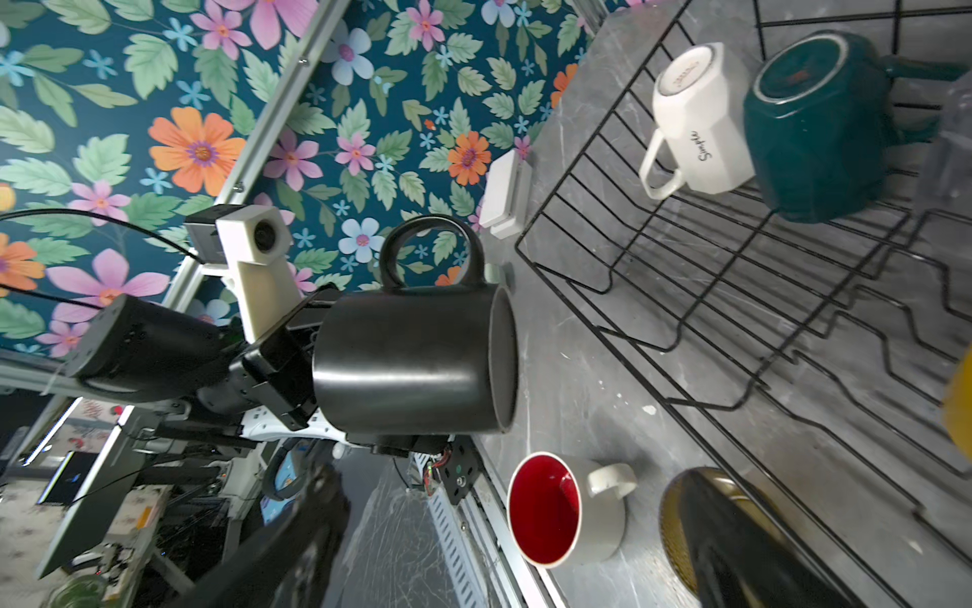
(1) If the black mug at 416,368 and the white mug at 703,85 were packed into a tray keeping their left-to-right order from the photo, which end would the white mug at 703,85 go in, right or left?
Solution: right
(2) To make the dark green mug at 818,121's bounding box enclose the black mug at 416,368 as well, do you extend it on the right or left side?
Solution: left
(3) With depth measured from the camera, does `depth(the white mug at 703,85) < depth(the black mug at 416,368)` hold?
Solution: no
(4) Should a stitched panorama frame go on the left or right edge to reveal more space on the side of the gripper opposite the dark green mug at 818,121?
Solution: left
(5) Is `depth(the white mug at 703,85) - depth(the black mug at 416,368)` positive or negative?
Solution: positive
